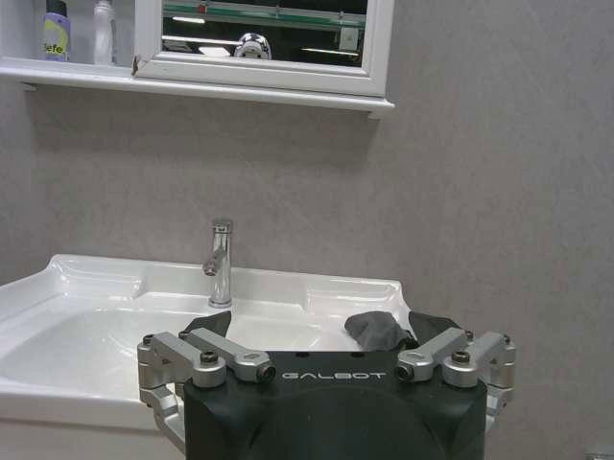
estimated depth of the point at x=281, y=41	0.721 metres
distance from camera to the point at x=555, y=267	0.857 metres
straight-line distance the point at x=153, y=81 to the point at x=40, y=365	0.521 metres
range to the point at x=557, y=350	0.887 metres
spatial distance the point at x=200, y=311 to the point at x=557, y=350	0.839 metres
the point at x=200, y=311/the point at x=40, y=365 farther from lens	the point at x=200, y=311
